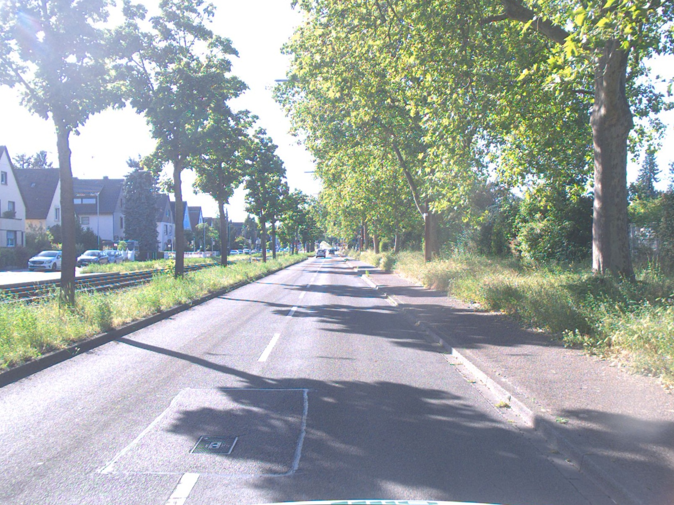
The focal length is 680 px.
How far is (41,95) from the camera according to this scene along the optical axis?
40.5 ft

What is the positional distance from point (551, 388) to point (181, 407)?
374 cm

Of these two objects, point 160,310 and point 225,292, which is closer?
point 160,310

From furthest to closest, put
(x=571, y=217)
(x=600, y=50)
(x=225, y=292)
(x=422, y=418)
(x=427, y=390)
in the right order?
(x=571, y=217)
(x=225, y=292)
(x=427, y=390)
(x=422, y=418)
(x=600, y=50)

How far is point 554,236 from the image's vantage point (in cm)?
3161

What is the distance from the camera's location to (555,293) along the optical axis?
1138cm

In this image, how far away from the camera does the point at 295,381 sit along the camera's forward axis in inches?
309

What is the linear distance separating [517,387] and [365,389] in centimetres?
162

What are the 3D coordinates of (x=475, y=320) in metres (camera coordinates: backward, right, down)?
(-13.06, 2.67, 1.26)

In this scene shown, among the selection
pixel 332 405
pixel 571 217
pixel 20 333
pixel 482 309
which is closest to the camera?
pixel 332 405

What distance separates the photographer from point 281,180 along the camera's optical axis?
5434cm

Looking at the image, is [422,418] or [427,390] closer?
[422,418]

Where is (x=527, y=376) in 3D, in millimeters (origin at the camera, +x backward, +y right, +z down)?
(-7669, 2157, 1335)

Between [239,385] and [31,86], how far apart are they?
8.66 meters

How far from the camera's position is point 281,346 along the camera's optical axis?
10.6 m

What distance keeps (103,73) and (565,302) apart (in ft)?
28.5

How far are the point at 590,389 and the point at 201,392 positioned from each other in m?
4.03

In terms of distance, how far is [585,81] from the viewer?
18.4 feet

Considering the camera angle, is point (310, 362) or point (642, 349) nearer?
point (642, 349)

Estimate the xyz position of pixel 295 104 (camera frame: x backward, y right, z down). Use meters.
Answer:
(-30.69, -1.89, -6.35)

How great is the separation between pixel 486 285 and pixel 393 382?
28.3 ft

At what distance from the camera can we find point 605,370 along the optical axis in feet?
25.5

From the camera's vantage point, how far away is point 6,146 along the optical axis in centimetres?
6386
